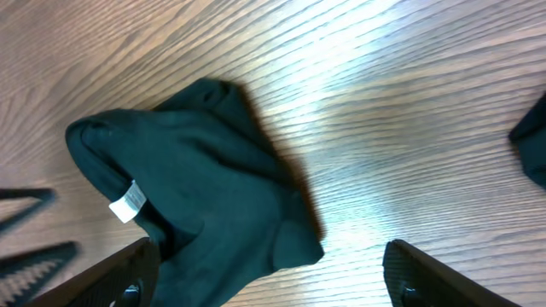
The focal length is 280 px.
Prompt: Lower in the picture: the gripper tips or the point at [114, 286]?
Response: The point at [114, 286]

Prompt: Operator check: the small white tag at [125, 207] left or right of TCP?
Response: Left

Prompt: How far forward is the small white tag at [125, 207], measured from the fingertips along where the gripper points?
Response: 15.4 centimetres

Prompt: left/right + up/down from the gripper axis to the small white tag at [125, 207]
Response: Left by 14.5 centimetres and down by 9.3 centimetres

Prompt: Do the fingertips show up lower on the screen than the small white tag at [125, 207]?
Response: Yes

